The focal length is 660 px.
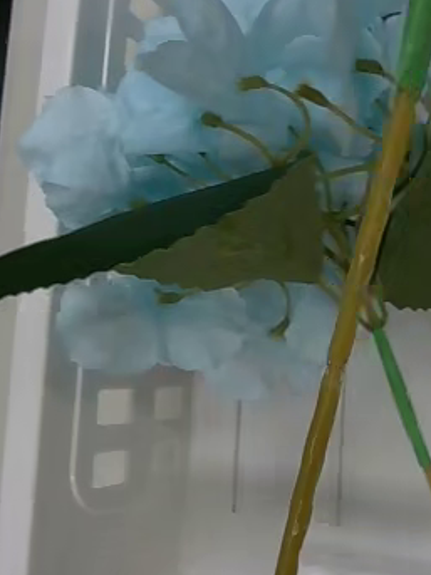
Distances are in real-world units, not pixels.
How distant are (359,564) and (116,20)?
25.5cm

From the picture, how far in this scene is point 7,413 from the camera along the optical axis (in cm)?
24.7

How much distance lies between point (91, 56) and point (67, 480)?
0.541 ft

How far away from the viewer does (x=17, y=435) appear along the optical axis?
244 mm

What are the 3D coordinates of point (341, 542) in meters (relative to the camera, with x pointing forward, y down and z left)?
(0.289, 0.114, -0.056)

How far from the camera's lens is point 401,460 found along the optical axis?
0.926 ft

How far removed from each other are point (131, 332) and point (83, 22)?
126 millimetres

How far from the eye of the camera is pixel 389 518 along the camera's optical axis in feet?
0.923

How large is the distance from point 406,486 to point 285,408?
6.5 centimetres

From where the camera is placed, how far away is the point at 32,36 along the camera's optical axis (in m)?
0.279

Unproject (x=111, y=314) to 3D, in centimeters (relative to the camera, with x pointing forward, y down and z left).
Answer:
(22.7, 0.9, 3.5)

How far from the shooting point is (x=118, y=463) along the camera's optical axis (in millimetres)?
278

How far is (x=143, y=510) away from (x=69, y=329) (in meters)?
0.105

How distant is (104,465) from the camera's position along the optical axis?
0.887 ft

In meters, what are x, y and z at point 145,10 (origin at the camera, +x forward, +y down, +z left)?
(0.292, -0.122, 0.031)

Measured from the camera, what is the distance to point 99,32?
26.9cm

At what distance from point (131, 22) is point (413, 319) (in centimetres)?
17.8

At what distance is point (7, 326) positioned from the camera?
261mm
